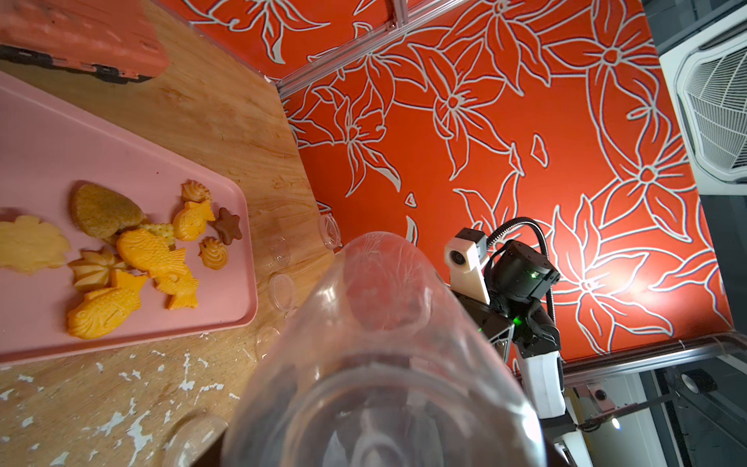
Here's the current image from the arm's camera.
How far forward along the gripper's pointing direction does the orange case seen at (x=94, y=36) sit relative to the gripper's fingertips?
I'd say 24.0 cm.
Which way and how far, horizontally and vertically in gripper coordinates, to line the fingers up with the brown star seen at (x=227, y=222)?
The sideways and vertical offset from the gripper's axis to the brown star seen at (x=227, y=222) is 22.2 cm to the left and 8.2 cm down.
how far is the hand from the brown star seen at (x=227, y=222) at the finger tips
Estimated at 36.9 cm.
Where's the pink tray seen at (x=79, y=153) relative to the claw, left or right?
Pretty sure it's left.
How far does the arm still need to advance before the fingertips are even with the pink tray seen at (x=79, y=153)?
I'd say 19.9 cm.
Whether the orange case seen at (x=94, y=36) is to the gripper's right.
No.
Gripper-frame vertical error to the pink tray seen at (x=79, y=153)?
The up/down offset of the pink tray seen at (x=79, y=153) from the tool axis, in the end effector's frame, is 3.2 cm up.
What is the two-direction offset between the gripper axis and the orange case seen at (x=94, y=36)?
It's 27.4 cm to the left and 12.7 cm up in the gripper's frame.
